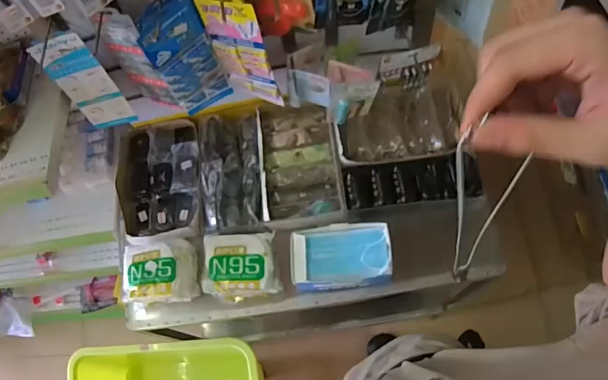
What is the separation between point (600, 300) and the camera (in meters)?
0.33

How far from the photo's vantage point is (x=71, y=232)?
1.00m

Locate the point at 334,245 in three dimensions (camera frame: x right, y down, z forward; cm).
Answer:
(5.7, 10.5, 85.8)

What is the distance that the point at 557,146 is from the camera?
20.2 cm

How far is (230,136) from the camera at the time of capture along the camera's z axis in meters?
1.02

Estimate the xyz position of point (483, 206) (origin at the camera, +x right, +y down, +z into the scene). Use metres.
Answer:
(0.381, 0.029, 0.916)

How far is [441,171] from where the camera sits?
2.970 ft

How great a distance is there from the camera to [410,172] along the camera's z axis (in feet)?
3.00

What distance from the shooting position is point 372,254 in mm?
843

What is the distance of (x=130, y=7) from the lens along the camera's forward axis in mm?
694

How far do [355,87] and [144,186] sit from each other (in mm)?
523

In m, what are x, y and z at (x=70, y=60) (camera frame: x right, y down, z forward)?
(-0.404, -0.237, 0.703)

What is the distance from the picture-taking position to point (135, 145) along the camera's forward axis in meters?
1.00
